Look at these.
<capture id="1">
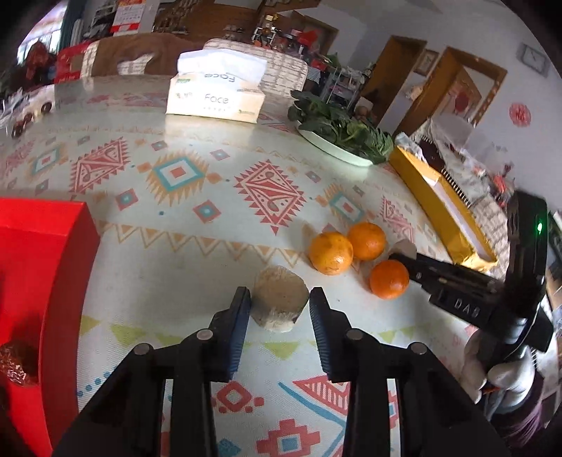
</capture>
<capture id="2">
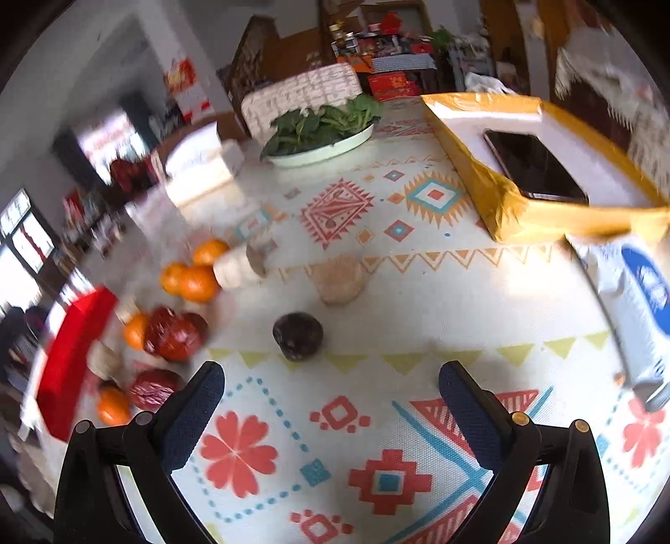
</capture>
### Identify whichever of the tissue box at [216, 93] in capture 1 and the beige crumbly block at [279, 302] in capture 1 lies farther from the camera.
tissue box

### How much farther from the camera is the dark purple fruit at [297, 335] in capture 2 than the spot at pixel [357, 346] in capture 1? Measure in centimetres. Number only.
6.0

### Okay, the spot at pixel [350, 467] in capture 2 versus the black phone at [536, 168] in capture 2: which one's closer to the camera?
spot at pixel [350, 467] in capture 2

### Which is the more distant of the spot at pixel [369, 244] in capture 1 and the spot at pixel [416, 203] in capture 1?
spot at pixel [416, 203] in capture 1

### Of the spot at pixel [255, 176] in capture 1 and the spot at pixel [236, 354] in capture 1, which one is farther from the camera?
spot at pixel [255, 176] in capture 1

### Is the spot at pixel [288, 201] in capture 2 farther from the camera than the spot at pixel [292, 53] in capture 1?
No

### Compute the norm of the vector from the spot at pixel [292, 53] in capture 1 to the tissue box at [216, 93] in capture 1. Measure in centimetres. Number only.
277.4

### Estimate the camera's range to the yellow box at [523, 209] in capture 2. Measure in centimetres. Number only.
11.3

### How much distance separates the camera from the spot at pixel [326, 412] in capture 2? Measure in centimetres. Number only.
12.0

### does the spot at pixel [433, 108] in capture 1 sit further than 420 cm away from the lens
No

